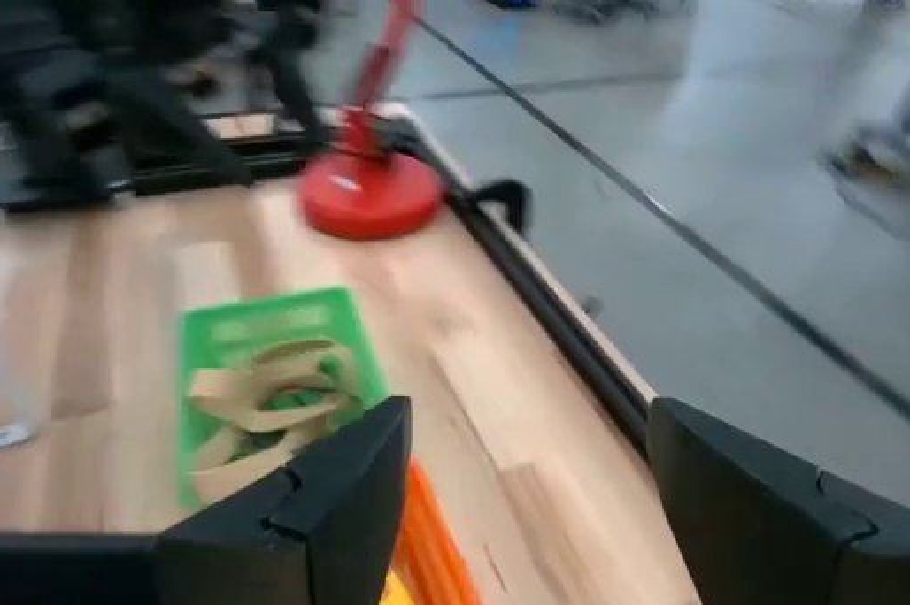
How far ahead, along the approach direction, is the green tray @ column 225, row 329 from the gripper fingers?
About 0.271 meters.
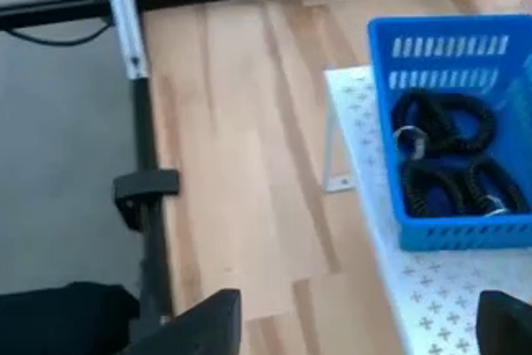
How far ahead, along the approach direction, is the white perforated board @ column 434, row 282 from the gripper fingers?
About 0.179 meters.
